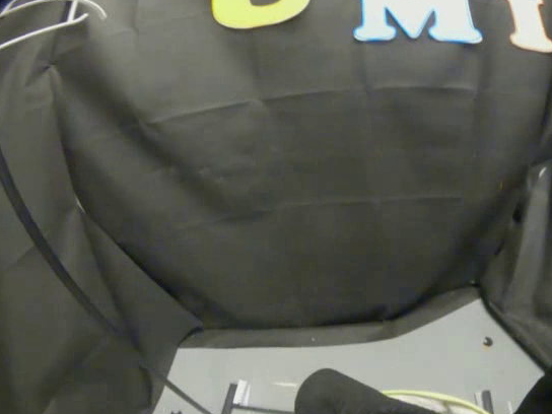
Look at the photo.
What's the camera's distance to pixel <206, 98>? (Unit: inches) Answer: 32.6 in
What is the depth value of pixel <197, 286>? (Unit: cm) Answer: 110.4 cm
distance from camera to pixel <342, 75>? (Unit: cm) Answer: 76.5 cm
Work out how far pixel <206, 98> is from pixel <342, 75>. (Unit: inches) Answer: 14.1 in
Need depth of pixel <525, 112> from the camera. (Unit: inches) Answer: 28.3 in
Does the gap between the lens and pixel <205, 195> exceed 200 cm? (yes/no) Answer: no
